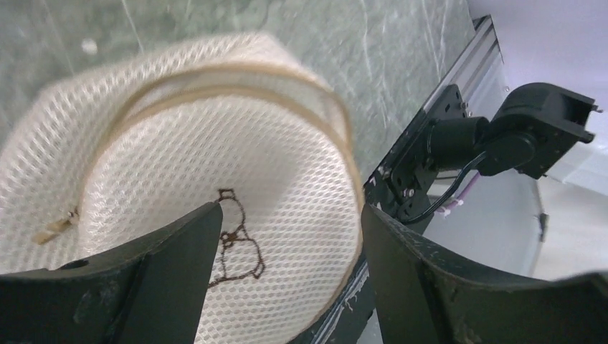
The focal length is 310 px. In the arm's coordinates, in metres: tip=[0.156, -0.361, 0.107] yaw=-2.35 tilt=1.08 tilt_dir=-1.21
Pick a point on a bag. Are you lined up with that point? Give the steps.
Bag: at (193, 125)
Where the gripper would land if lowered vertically: (255, 206)
Offset right in the image: about -0.037 m
Offset up in the image: about 0.041 m
Image right, in the arm's axes = (cos(yaw), sin(yaw)) = (cos(-2.35), sin(-2.35)) = (-0.703, -0.711)
Image up, in the arm's axes = (-sin(yaw), cos(yaw)) = (0.711, -0.703)
Move = offset right * image right + offset up * image up = -0.037 * (-0.703, -0.711) + 0.041 * (0.711, -0.703) = (0.055, -0.003) m
New position = tip + move = (0.156, -0.361) + (0.055, -0.003) = (0.211, -0.364) m
Distance to move = sqrt(0.055^2 + (-0.003)^2) = 0.055 m
Lined up (within 0.02 m)? 0.055 >= 0.02, so no
